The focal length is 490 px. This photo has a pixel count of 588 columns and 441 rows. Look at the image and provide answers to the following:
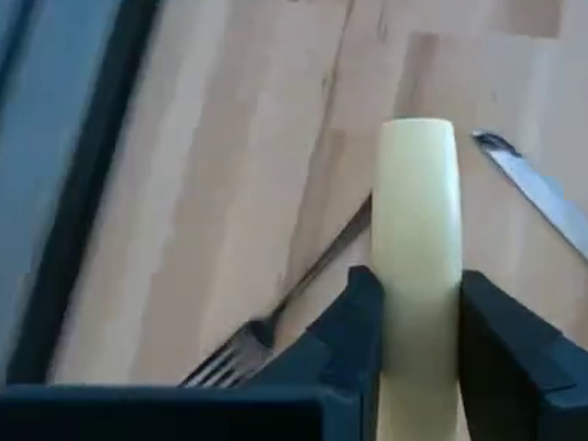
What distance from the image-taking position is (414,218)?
101 millimetres

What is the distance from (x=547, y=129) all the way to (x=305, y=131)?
0.501 feet

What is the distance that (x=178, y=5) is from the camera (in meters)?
0.392

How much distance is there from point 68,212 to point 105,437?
0.373 meters

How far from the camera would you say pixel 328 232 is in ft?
1.015

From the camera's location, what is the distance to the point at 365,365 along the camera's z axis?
0.216 feet

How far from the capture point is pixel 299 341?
0.237 ft

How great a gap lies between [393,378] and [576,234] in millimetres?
201

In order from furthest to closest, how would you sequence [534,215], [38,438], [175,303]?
[175,303]
[534,215]
[38,438]

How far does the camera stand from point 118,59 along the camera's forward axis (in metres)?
0.389

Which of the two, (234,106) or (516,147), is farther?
(234,106)

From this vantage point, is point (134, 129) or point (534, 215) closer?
point (534, 215)

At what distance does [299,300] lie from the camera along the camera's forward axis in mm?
309

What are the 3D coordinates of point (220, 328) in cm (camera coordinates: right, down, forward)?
(-4.5, 6.9, 32.7)

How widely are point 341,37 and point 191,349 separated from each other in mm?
230

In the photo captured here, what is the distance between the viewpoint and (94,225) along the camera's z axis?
380mm

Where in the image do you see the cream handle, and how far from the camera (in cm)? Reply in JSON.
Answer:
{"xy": [419, 261], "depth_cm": 9.8}

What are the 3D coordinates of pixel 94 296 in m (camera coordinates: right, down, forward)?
(-0.137, 0.053, 0.371)
